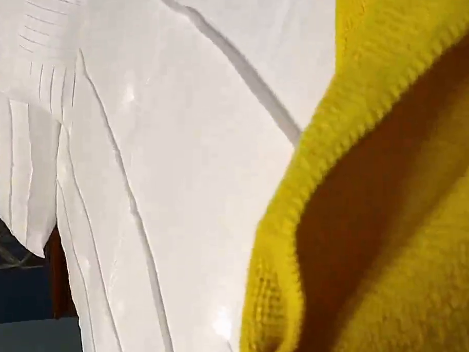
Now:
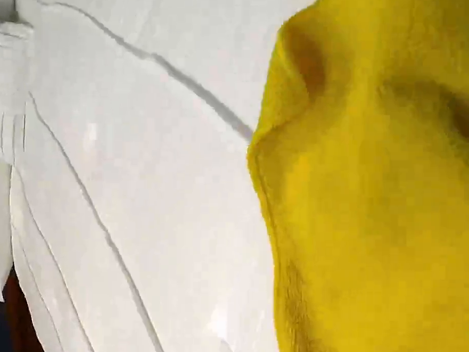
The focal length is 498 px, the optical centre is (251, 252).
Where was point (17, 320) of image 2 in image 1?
[57, 276]
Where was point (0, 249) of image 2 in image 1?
[44, 205]
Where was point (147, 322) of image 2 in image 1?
[160, 301]
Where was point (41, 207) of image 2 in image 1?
[81, 167]
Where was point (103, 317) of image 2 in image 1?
[124, 288]
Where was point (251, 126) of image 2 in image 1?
[274, 92]
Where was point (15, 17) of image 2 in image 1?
out of view
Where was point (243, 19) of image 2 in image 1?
out of view
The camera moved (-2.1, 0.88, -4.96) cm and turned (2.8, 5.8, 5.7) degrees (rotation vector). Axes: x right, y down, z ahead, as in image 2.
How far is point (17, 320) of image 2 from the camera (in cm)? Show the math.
Match in image 1: (57, 276)
Lens distortion: too large to triangulate
Depth by eye ≈ 224.8 cm
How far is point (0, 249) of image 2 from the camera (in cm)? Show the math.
Match in image 1: (44, 205)
Lens distortion: too large to triangulate
Depth by eye ≈ 145.1 cm
